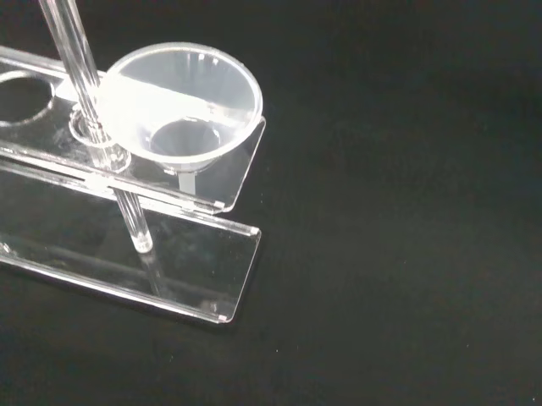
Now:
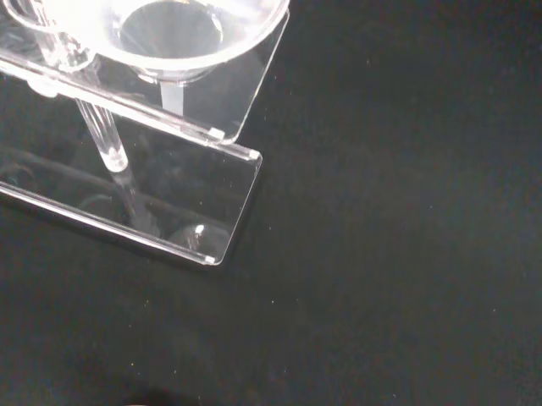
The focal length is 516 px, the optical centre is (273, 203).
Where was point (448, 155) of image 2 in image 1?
[415, 220]
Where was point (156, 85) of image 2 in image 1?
[176, 176]
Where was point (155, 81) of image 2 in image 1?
[175, 173]
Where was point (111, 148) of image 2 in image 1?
[139, 232]
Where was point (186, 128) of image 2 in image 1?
[198, 202]
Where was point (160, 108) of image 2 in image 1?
[179, 191]
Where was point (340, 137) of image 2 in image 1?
[324, 212]
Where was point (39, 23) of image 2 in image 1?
[93, 141]
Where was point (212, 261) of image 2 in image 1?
[225, 319]
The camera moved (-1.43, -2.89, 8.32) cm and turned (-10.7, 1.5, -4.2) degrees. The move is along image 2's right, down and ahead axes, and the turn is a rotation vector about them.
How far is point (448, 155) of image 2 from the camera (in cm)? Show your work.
Match in image 1: (415, 220)
Lens distortion: small
With the camera's turn undone = (415, 220) rotated by (10.7, -1.5, 4.2) degrees = (404, 133)
Parallax in x = 404 - 448 = -44 px
Pixels from centre = 404 - 273 = 131 px
Depth = (focal length × move right - pixels from centre × move ahead) / parallax = (516 × (-1.43) - 131 × 8.32) / (-44) = (-737.88 - 1089.92) / (-44) = -1827.8 / (-44) = 41.5 cm
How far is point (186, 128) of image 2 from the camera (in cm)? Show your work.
Match in image 1: (198, 202)
Lens distortion: small
With the camera's turn undone = (198, 202) rotated by (10.7, -1.5, 4.2) degrees = (186, 98)
Parallax in y = 98 - 128 = -30 px
Pixels from centre = 98 - 203 = -105 px
Depth = (focal length × move down - pixels from centre × move ahead) / parallax = (516 × (-2.89) - (-105) × 8.32) / (-30) = (-1491.24 - (-873.6)) / (-30) = -617.64 / (-30) = 20.6 cm
